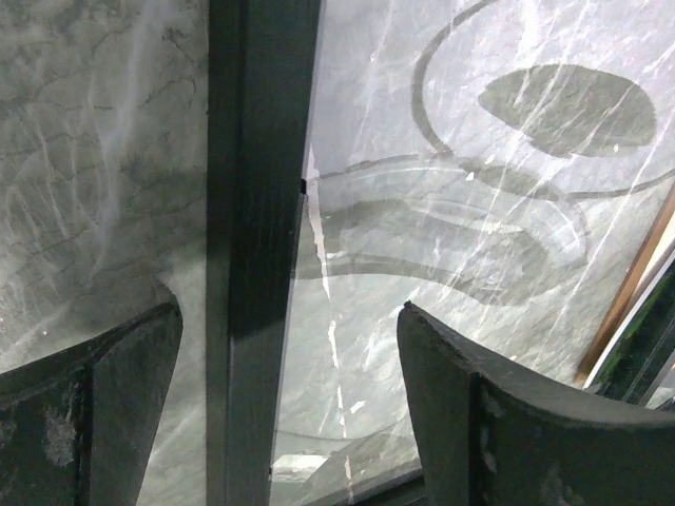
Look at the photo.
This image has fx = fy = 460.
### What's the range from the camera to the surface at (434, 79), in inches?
About 6.2 in

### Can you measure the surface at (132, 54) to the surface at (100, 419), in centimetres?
About 8.5 cm

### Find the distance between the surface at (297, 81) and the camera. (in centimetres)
About 12.1 cm

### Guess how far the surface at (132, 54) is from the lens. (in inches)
About 4.2 in

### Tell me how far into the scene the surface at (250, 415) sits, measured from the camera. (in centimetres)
About 17.2 cm

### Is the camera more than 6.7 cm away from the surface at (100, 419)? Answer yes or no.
Yes

